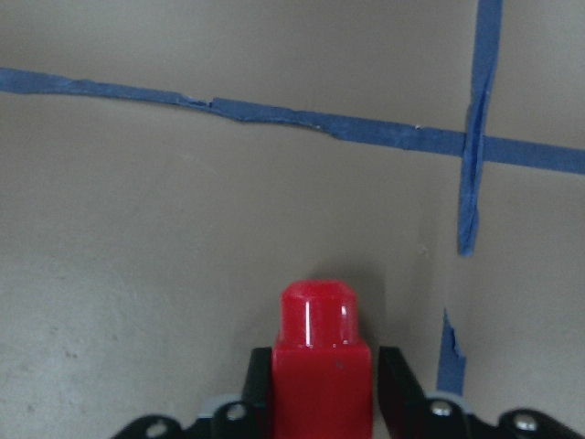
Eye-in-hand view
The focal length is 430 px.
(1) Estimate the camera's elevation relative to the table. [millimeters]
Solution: 168 mm
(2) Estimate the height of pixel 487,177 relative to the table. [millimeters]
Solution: 0 mm
